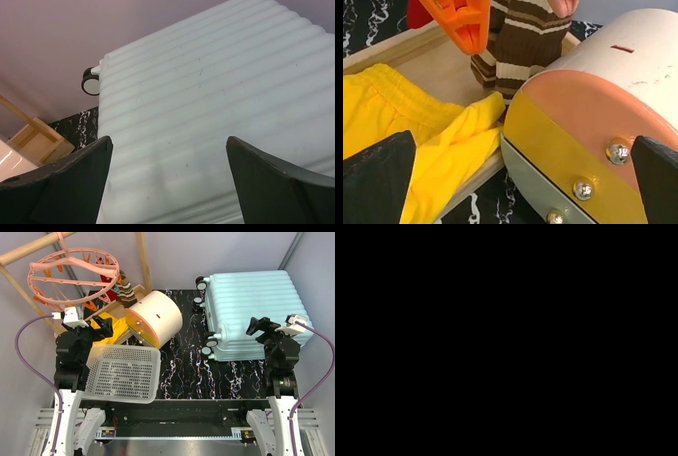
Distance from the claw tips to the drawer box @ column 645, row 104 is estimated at seventeen centimetres.
